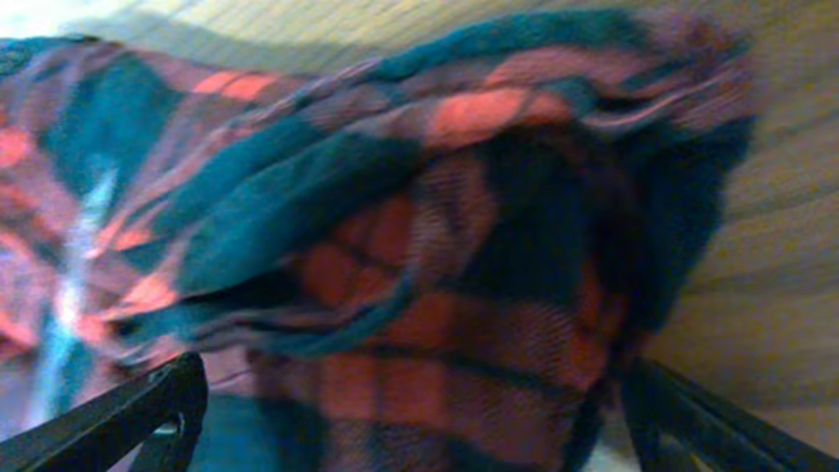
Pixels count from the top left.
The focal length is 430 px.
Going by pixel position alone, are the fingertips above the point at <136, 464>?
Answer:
Yes.
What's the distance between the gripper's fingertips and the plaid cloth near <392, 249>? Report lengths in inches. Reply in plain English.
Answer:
Straight-line range from the fingertips to the plaid cloth near <392, 249>: 1.3 inches.
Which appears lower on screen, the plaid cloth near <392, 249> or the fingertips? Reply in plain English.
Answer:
In the picture, the fingertips appear lower than the plaid cloth near <392, 249>.
